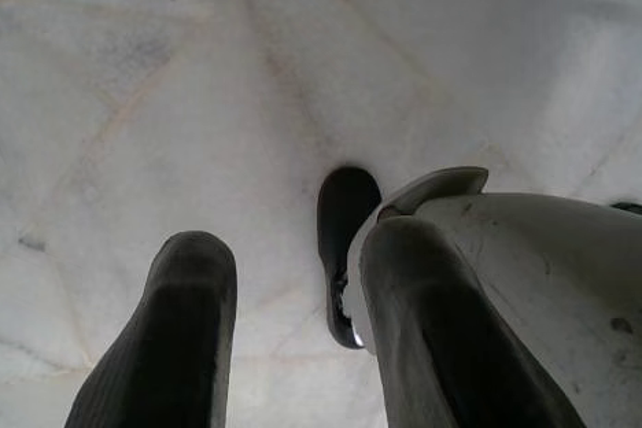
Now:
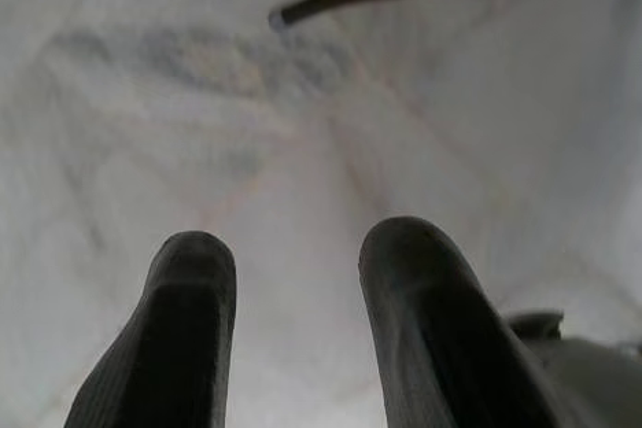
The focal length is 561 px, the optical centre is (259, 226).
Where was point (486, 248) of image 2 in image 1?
[411, 144]
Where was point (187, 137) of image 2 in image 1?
[87, 20]
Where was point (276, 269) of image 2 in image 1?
[191, 169]
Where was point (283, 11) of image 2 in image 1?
out of view
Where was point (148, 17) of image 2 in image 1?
out of view
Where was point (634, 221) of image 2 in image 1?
[557, 114]
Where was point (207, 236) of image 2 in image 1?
on the gripper
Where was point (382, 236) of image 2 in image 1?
on the gripper
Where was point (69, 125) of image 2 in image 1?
out of view
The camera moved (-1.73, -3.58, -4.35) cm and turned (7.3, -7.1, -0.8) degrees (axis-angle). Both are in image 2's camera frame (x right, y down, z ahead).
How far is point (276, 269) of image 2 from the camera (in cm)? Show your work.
In image 1: (191, 169)
Lens distortion: small
Corrected for the turn = (191, 169) rotated by (-7.3, 7.1, 0.8) degrees = (261, 240)
Disparity in y = 240 - 269 = -29 px
Pixels from centre = 240 - 226 = 14 px
Depth = (focal length × move down - pixels from centre × move ahead) / disparity = (561 × (-3.58) - 14 × (-4.35)) / (-29) = (-2008.38 - (-60.9)) / (-29) = -1947.48 / (-29) = 67.2 cm
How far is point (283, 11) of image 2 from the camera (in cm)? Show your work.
In image 1: out of view, so can't triangulate
Depth by eye ≈ 66.4 cm
